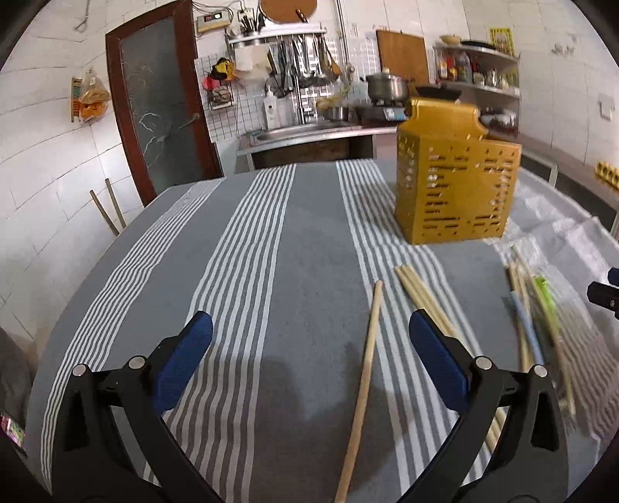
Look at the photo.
quick q: the lone chopstick at (364, 379) under 20 centimetres from the cam?
Answer:
Yes.
What's the camera's distance to the spot at (414, 149)?
Answer:
21.6 centimetres.
Quick one: depth of the spot at (249, 89)?
Answer:
122.1 centimetres.
What's the camera's distance to the spot at (325, 252)?
Answer:
27.4 centimetres.
